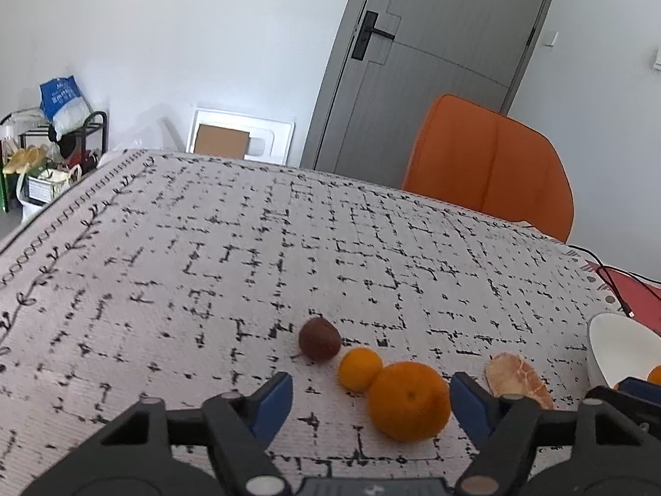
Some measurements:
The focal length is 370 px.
How far should the jaws open to grab the dark brown fruit?
[a] 0.025 meters
[b] 0.043 meters
[c] 0.072 meters
[a] 0.025 meters

